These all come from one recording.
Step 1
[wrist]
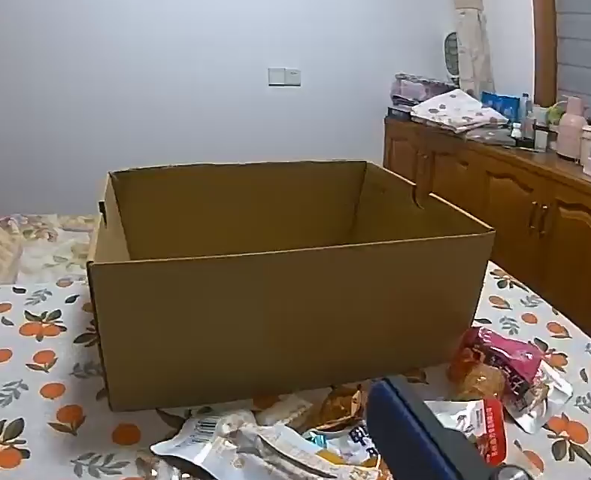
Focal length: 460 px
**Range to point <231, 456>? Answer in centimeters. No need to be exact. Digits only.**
25

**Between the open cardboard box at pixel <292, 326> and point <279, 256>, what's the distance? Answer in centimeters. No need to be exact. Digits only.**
6

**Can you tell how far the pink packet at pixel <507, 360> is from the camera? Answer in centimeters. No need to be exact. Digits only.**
34

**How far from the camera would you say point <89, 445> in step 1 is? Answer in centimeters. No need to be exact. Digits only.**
27

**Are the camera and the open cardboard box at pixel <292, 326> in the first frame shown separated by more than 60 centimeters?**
No.

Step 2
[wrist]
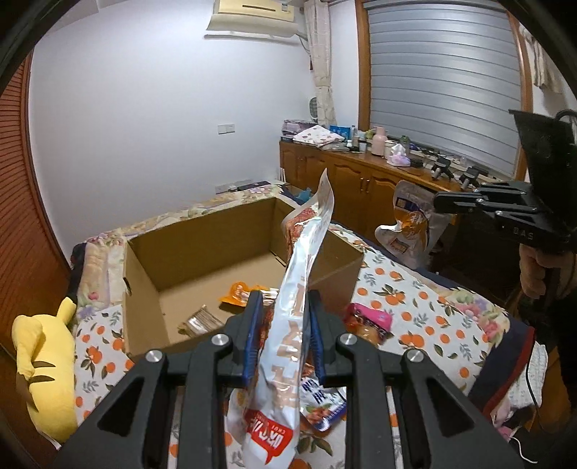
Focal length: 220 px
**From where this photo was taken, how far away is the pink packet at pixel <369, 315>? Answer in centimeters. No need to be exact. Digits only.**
31

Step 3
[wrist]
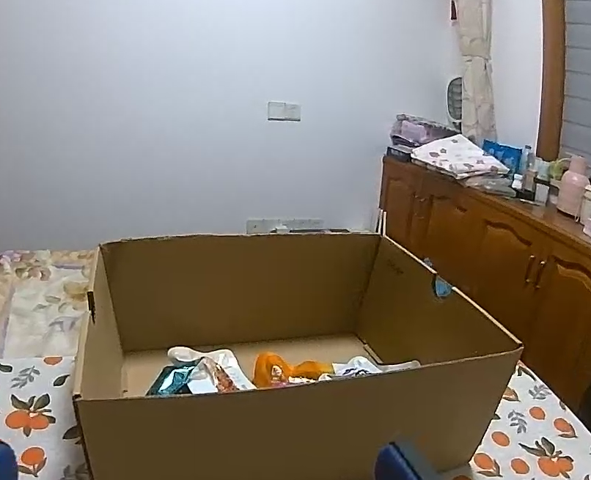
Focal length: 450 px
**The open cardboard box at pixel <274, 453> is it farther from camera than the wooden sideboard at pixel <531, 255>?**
No.

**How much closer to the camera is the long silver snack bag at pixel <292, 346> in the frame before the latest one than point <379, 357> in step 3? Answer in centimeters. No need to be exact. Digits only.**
39

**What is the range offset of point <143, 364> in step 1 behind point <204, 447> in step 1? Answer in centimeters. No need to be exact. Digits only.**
4

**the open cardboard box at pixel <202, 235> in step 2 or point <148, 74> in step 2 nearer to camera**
open cardboard box at pixel <202, 235> in step 2

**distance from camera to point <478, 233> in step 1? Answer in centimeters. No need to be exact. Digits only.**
35

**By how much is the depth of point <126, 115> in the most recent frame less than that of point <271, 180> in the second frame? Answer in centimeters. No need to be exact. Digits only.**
52

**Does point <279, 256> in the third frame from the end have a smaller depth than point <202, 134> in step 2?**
Yes.

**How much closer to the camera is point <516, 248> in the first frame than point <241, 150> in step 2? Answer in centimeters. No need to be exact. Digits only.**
43

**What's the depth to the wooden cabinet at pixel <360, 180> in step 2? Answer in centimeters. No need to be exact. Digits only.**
155

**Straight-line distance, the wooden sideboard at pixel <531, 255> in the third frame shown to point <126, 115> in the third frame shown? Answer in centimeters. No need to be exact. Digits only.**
181

